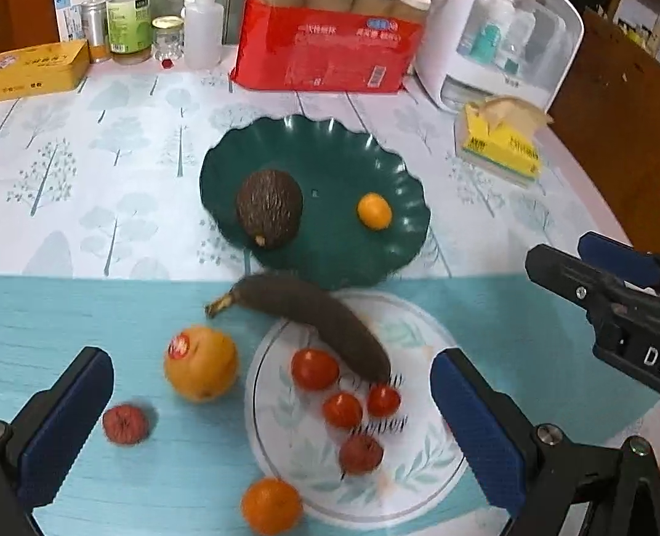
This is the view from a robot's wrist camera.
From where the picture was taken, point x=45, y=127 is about 37 centimetres away.
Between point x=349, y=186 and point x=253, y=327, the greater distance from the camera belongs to point x=349, y=186.
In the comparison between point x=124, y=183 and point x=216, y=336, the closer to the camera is point x=216, y=336.
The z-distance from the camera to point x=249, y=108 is 48 centimetres.
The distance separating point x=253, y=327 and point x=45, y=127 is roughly 39 centimetres.
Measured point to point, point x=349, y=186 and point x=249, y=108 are 19 centimetres apart.
